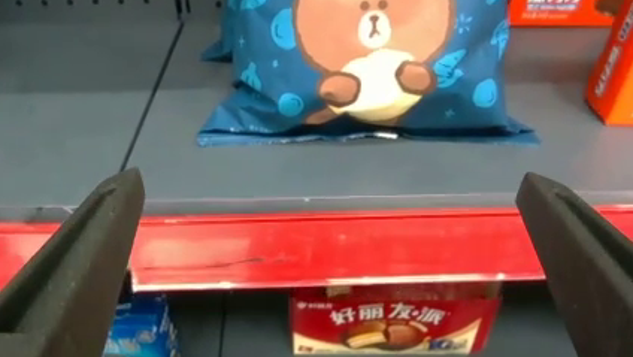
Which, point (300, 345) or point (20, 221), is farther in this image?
point (300, 345)

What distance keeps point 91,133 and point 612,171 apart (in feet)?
1.060

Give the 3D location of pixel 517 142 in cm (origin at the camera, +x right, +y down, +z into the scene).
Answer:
(12.6, -2.2, 31.3)

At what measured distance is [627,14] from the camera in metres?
0.315

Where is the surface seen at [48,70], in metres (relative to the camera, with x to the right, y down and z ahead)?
(-0.223, -0.089, 0.400)

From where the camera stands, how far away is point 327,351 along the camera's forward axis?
648 mm

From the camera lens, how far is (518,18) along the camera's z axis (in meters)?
0.472

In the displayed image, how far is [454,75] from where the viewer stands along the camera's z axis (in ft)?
0.921

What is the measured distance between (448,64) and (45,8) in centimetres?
43.6

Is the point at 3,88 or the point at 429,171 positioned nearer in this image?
the point at 429,171

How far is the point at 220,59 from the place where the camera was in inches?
16.09

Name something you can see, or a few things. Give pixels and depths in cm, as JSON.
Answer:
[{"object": "bear bag", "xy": [369, 30], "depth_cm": 27.1}]

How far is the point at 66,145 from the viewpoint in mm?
308

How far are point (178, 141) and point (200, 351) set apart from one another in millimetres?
424

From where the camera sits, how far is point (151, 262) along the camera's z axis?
0.871 feet

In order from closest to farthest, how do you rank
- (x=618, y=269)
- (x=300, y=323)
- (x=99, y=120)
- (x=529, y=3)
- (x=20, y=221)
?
(x=618, y=269), (x=20, y=221), (x=99, y=120), (x=529, y=3), (x=300, y=323)

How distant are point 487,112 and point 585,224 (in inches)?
7.92

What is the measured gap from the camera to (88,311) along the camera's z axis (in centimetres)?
8.8
